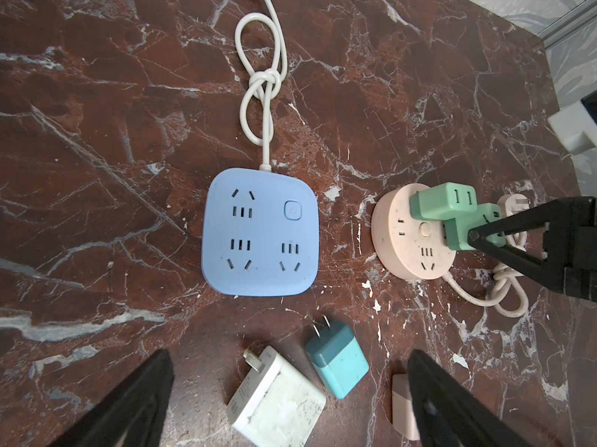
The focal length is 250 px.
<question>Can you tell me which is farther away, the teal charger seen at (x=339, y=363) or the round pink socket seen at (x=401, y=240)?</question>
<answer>The round pink socket</answer>
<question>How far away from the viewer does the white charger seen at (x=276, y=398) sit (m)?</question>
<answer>About 0.188 metres</answer>
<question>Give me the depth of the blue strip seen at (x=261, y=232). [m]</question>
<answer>About 0.206 metres</answer>
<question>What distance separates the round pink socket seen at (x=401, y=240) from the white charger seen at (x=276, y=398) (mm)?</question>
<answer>About 181 millimetres</answer>
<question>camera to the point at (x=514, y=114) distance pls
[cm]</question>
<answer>About 46.1 centimetres</answer>
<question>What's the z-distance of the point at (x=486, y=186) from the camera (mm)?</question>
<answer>About 391 millimetres</answer>
